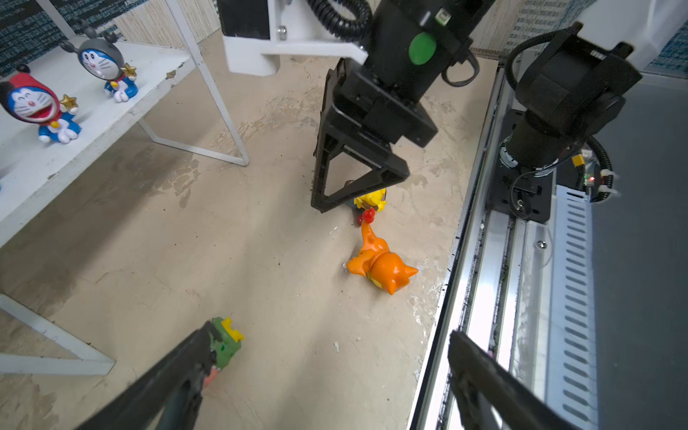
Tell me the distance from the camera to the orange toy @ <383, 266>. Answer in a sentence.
From the viewpoint of this photo, the orange toy @ <383, 266> is 25.3 centimeters away.
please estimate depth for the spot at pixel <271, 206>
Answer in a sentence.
As far as I can tell, the spot at pixel <271, 206> is 35.1 centimeters from the camera.
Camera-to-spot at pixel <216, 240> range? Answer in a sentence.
The camera is separated from the spot at pixel <216, 240> by 32.9 centimeters.
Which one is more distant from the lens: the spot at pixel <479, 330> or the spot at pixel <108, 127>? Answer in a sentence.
For the spot at pixel <479, 330> versus the spot at pixel <108, 127>, the deeper object is the spot at pixel <479, 330>.
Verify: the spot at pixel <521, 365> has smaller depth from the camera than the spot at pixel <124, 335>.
yes
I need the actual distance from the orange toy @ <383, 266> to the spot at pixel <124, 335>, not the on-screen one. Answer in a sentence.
The estimated distance from the spot at pixel <124, 335> to the orange toy @ <383, 266> is 30.1 centimeters.
